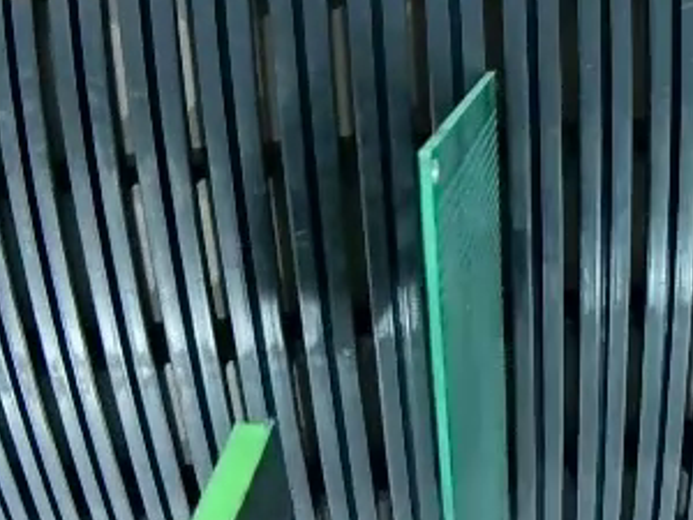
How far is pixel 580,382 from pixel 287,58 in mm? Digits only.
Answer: 102
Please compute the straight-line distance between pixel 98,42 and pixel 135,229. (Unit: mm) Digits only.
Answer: 43
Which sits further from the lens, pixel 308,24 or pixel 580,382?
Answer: pixel 580,382
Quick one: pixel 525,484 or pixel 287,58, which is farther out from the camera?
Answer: pixel 525,484
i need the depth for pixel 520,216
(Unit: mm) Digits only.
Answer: 177
